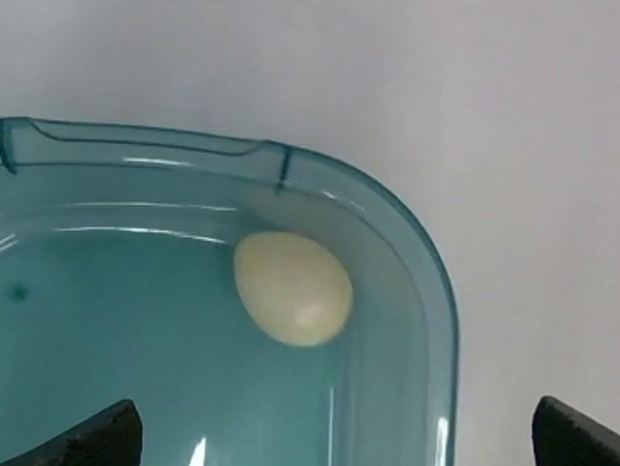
the ball located at column 293, row 287 vs the tub located at column 446, row 329 closer to fingers: the ball
